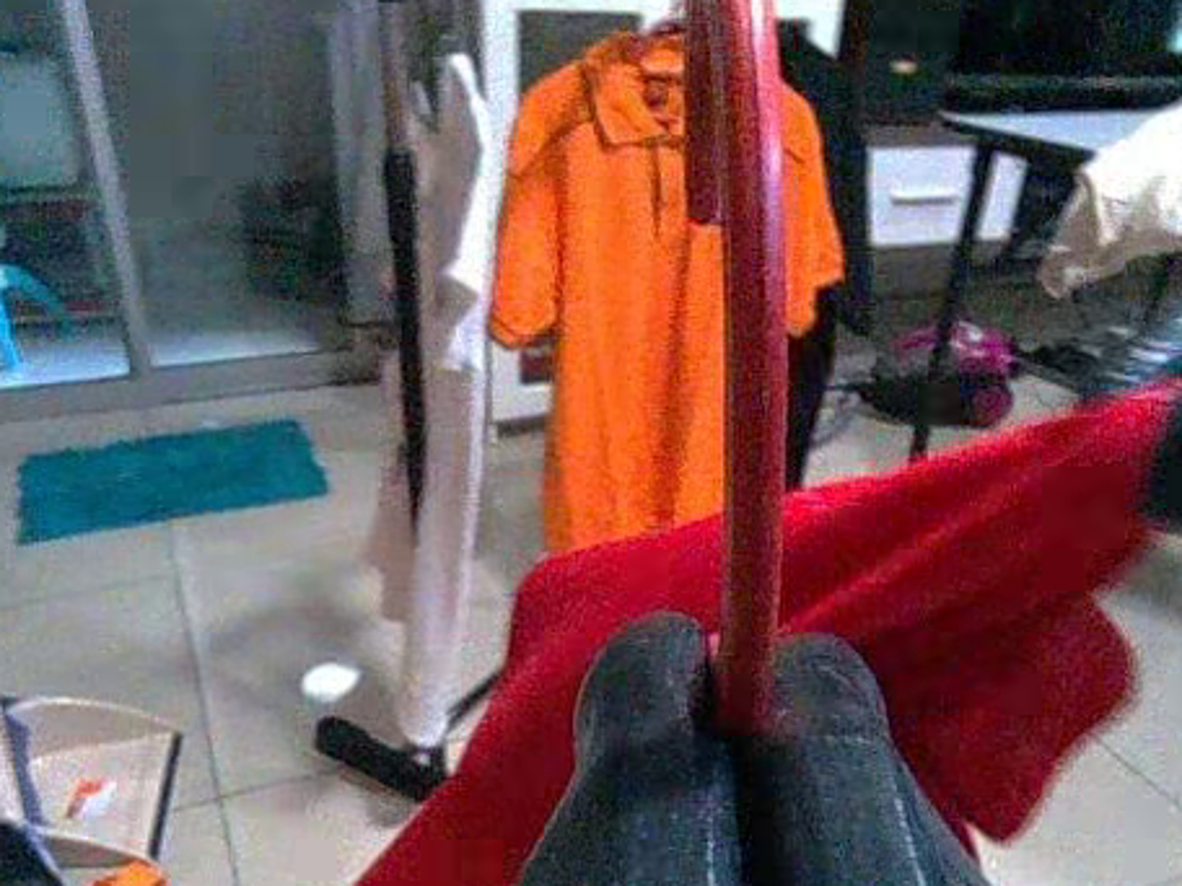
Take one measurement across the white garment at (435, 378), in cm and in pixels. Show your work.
True size ~ 67.8 cm
Endpoints: (408, 739), (460, 54)
Size in pixels = sqrt((460 - 408)**2 + (739 - 54)**2) = 687 px
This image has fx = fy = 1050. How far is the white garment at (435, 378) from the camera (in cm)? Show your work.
Distance from the camera = focal length * true size / size in pixels = 1050 * 67.8 / 687 = 103.6 cm
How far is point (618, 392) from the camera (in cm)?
136.9
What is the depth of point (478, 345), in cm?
91.9
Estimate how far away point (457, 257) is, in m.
0.882
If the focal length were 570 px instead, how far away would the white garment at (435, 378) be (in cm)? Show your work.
Distance from the camera = focal length * true size / size in pixels = 570 * 67.8 / 687 = 56.3 cm
